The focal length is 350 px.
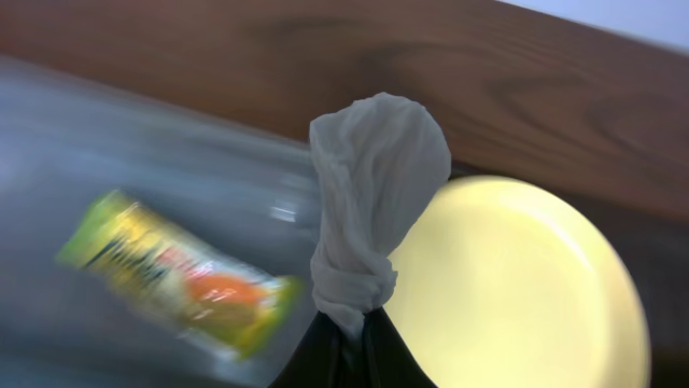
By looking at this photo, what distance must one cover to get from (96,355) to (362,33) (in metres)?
0.298

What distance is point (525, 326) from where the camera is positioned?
0.793 feet

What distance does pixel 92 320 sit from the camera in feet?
0.684

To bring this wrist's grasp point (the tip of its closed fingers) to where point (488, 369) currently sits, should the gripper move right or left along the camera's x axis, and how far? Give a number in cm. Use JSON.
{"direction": "right", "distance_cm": 9.5}

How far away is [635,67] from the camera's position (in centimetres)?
33.0

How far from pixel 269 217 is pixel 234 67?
0.410 ft

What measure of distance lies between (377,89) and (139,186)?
0.624ft

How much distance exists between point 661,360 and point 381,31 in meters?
0.331

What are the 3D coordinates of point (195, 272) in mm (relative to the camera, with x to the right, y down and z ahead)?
(-84, 43, 193)

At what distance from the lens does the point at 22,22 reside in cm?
26.0

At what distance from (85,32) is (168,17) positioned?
0.061 m

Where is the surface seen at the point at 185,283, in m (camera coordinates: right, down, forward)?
(-0.088, 0.049, 0.191)

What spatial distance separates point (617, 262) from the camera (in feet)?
0.795

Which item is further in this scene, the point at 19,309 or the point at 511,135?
the point at 511,135

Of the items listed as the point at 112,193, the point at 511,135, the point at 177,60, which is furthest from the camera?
the point at 511,135

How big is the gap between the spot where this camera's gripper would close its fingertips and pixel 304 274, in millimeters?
142

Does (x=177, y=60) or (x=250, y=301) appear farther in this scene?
(x=177, y=60)

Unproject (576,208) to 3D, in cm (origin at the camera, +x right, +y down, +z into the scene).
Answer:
(18.3, 1.1, 27.6)

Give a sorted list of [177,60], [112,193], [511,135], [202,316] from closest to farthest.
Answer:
1. [202,316]
2. [112,193]
3. [177,60]
4. [511,135]

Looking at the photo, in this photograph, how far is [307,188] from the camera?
24.9 cm

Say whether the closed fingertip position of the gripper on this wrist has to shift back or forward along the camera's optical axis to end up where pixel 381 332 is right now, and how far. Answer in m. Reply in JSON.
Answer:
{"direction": "back", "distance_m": 0.021}

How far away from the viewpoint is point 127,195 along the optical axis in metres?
0.233

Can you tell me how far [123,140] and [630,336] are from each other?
37.4 centimetres

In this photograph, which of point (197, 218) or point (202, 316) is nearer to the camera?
point (202, 316)

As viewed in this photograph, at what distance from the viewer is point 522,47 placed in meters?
0.318

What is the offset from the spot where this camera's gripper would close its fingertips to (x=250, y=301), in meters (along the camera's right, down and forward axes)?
(-0.052, 0.025, 0.096)

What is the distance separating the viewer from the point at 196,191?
240 mm
